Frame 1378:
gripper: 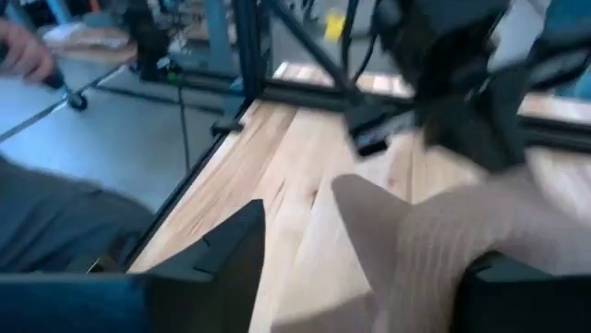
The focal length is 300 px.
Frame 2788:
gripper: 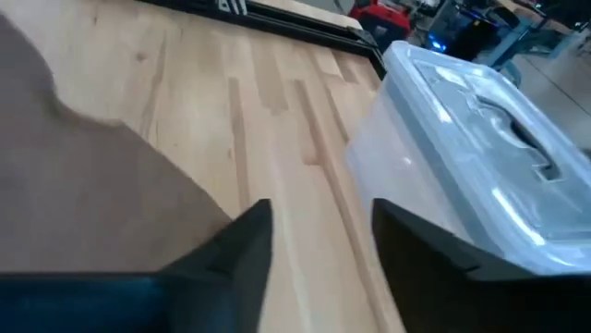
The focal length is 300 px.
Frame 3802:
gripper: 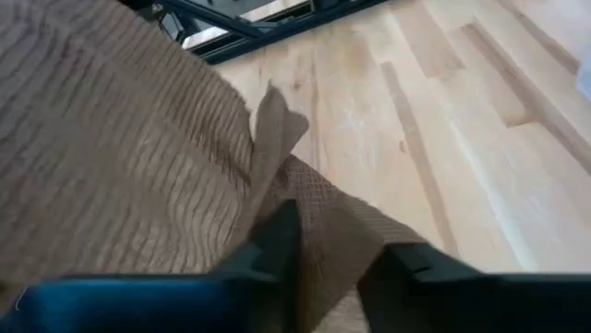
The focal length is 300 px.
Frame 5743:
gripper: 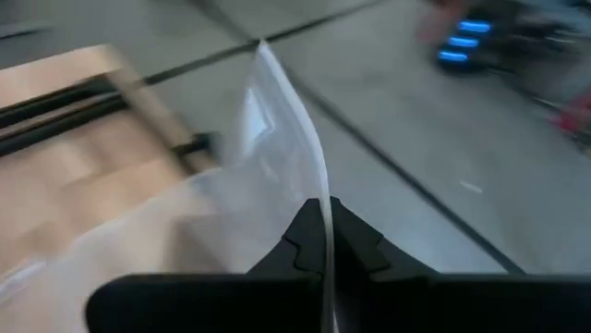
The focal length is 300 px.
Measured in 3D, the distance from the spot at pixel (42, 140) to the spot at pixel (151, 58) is 1.44 meters.
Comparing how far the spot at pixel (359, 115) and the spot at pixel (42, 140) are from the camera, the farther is the spot at pixel (359, 115).
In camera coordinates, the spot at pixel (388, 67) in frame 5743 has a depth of 2.11 meters.
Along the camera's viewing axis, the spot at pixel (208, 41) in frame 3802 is 0.62 meters out.
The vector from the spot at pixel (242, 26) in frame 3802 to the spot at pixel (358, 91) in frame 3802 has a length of 0.28 meters.
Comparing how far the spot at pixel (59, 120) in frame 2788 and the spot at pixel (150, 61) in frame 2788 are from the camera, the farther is the spot at pixel (150, 61) in frame 2788.
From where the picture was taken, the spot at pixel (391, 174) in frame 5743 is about 1.59 meters away.
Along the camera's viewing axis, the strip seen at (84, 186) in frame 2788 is 0.27 meters out.
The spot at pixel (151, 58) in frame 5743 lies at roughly 1.71 meters from the camera.
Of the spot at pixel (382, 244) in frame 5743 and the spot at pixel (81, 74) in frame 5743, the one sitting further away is the spot at pixel (81, 74) in frame 5743.
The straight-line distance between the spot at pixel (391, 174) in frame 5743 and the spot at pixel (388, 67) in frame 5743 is 0.92 meters.
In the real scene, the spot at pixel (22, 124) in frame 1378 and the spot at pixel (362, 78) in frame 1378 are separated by 2.19 meters, point to point.
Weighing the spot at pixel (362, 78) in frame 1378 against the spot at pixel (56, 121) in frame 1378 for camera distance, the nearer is the spot at pixel (362, 78) in frame 1378.
